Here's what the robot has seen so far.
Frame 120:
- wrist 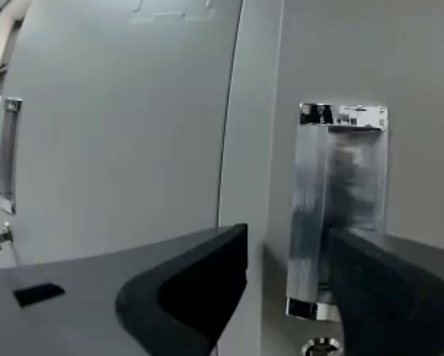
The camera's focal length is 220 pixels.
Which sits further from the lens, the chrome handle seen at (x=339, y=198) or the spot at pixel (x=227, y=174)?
The spot at pixel (x=227, y=174).
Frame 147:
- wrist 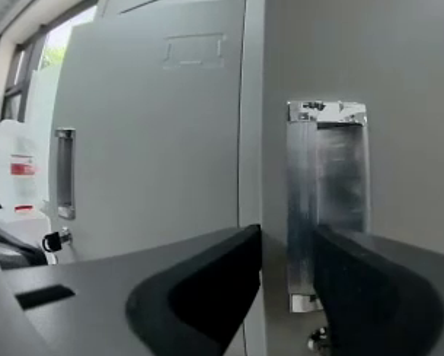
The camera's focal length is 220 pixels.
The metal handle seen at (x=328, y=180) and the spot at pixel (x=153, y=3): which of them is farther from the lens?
The spot at pixel (x=153, y=3).
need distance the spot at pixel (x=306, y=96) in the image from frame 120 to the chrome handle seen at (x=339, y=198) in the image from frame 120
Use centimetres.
5.5cm.
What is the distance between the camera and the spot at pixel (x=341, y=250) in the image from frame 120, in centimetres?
8.3cm.
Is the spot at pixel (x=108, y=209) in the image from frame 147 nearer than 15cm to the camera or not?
No.
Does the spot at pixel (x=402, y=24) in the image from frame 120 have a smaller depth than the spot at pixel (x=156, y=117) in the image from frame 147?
Yes.
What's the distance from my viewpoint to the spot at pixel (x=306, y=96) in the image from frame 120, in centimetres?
10.3cm.
